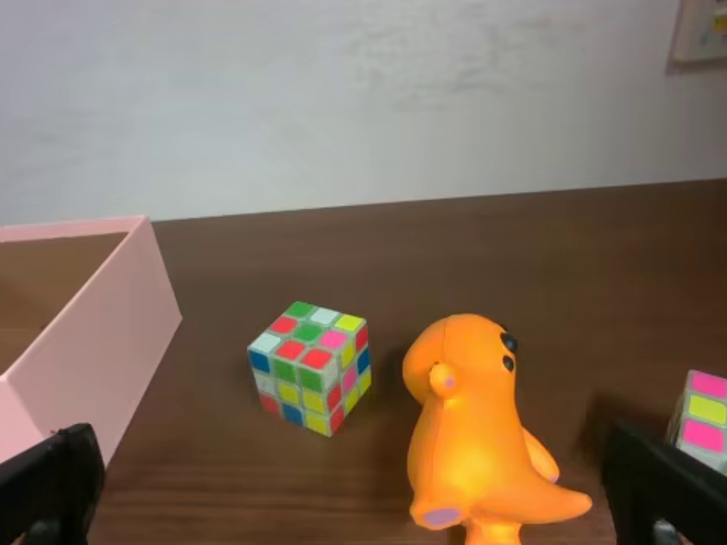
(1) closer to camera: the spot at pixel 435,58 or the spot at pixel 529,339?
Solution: spot at pixel 529,339
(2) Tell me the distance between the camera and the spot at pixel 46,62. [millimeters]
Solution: 531
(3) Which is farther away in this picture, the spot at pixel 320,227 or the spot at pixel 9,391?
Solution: spot at pixel 320,227
